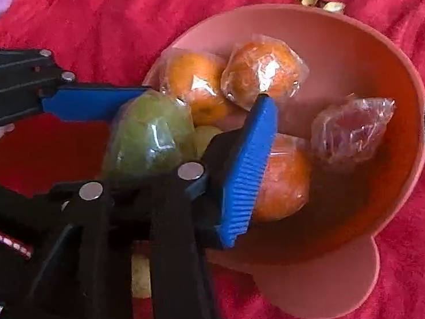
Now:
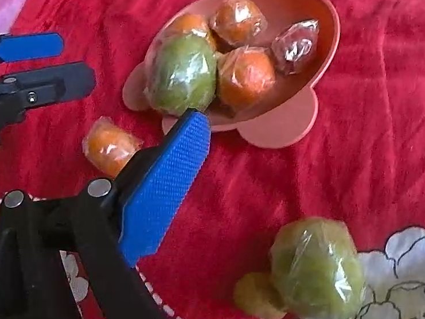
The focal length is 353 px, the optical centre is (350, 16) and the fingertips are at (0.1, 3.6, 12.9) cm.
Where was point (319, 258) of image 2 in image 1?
out of view
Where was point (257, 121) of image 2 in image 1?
[286, 274]
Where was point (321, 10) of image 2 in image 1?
[397, 76]
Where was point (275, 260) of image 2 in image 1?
out of view
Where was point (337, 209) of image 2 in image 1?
out of view
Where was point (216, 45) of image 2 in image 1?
[226, 109]
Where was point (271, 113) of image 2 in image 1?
[308, 266]
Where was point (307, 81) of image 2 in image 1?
[368, 225]
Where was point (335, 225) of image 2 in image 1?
out of view
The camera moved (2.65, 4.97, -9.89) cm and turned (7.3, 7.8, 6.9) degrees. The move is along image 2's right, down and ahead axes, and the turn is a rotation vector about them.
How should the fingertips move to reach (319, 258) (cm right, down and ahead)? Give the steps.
Match in image 1: out of view, so can't triangulate
Estimated depth ≈ 11.6 cm
Right of the camera ≈ -1.2 cm
Down from the camera ≈ 9.7 cm
From the fingertips = (right, down, depth) - fingertips = (-1.2, 9.7, 11.6) - (0.1, 3.6, 12.9) = (-1.3, 6.1, -1.3) cm
If I closed now, would that point be between the fingertips? no
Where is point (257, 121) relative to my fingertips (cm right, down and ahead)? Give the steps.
Match in image 1: (286, 274)
Lens distortion: too large to triangulate
Estimated depth ≈ 18.4 cm
Right of the camera ≈ -5.1 cm
Down from the camera ≈ 5.8 cm
From the fingertips = (right, down, depth) - fingertips = (-5.1, 5.8, 18.4) - (0.1, 3.6, 12.9) = (-5.2, 2.2, 5.5) cm
If I closed now, would that point be between the fingertips? no
